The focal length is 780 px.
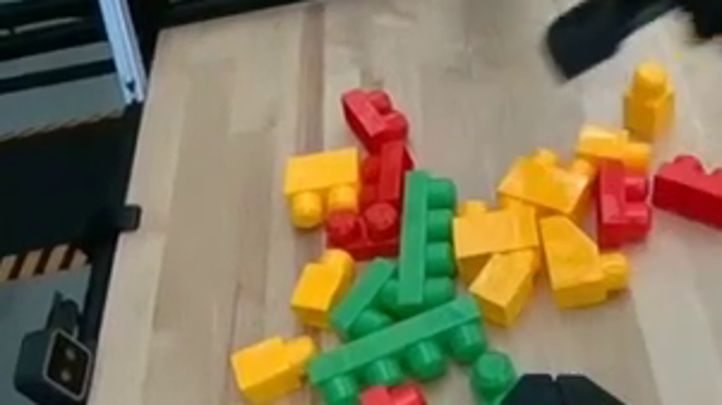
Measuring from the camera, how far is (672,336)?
0.516m

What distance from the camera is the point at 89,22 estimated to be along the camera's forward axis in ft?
3.009

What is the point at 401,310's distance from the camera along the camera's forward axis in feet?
1.832

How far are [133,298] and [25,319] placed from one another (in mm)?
1335

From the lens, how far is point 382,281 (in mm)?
570

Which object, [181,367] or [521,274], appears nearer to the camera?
[521,274]

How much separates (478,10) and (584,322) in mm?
376

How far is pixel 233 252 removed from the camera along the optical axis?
26.37 inches

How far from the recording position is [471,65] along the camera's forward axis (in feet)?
2.434

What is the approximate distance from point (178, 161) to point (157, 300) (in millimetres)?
152

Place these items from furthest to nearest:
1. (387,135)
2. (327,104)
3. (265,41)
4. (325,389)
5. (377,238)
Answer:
(265,41)
(327,104)
(387,135)
(377,238)
(325,389)

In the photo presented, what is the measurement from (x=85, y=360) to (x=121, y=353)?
0.084ft

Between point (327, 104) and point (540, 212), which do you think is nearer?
point (540, 212)

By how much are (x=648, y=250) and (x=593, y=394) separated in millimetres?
511

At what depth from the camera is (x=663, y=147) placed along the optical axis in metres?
0.622

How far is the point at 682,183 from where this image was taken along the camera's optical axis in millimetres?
560

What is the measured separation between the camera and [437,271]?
1.891 ft

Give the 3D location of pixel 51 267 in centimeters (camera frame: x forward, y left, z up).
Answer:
(193.7, 71.1, -15.8)

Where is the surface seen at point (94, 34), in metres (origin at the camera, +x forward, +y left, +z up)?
(0.918, 0.284, 0.181)

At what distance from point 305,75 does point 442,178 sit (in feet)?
0.747

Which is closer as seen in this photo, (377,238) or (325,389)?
(325,389)

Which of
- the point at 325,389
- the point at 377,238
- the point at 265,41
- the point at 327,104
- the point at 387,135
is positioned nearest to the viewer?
the point at 325,389

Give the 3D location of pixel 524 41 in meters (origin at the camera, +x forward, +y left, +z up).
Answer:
(0.746, -0.159, 0.154)
